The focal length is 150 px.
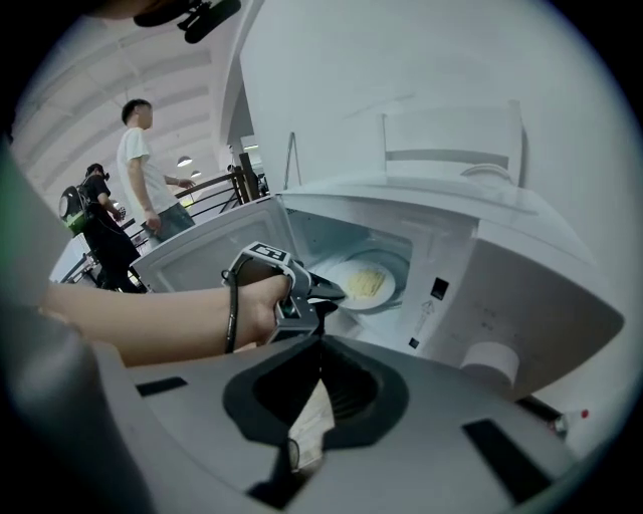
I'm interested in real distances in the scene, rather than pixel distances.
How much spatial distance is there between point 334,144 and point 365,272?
0.529m

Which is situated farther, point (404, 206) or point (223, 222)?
point (223, 222)

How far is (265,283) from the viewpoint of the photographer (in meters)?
0.172

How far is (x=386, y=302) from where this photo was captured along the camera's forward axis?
268 mm

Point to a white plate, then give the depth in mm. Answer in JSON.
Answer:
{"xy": [354, 292], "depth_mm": 300}

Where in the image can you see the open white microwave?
(522, 300)

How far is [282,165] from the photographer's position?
0.939 m

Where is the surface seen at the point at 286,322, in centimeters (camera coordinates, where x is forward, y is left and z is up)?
(14.5, 3.6, -6.5)

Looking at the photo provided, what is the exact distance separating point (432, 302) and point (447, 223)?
73mm

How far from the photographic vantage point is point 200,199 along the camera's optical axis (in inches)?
82.95

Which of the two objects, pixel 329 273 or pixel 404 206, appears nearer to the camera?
pixel 404 206

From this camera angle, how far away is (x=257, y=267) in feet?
0.645

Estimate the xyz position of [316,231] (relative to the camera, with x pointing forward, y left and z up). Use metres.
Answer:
(0.384, 0.014, 0.070)

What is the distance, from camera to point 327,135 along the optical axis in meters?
0.524

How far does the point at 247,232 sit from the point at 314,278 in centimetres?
17.6

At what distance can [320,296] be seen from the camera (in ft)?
0.801

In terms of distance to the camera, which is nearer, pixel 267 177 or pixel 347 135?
pixel 347 135

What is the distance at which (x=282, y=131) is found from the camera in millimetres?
749

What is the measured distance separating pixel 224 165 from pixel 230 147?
0.839m
